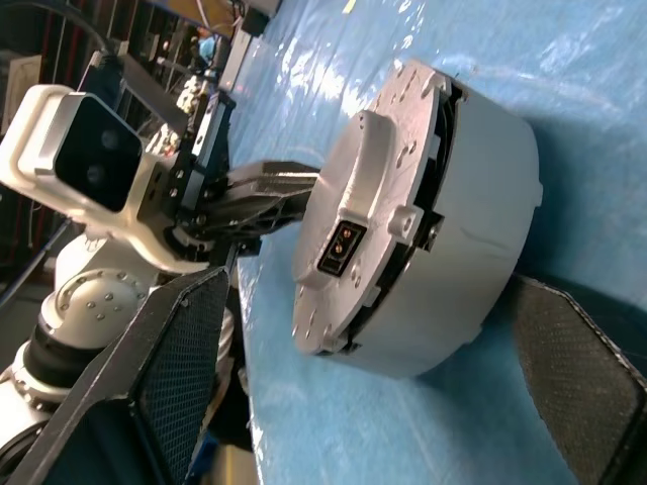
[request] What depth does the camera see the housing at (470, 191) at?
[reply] The depth is 3.3 in.
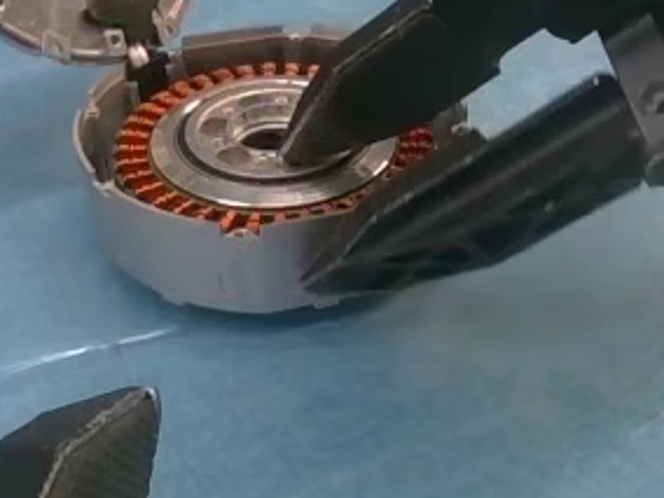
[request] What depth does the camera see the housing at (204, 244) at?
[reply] The depth is 8.1 in.
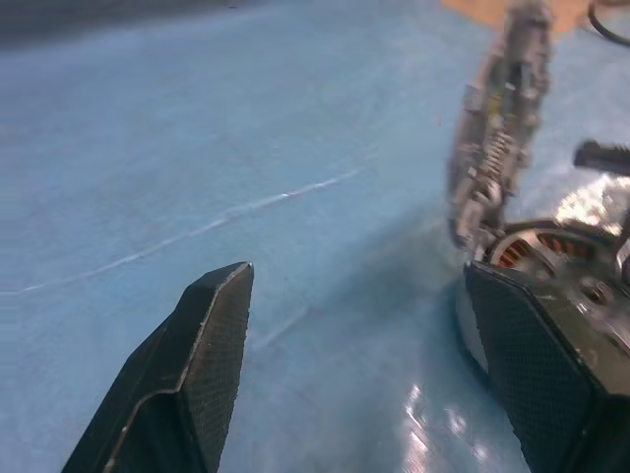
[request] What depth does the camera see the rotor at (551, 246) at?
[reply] The depth is 7.2 in.
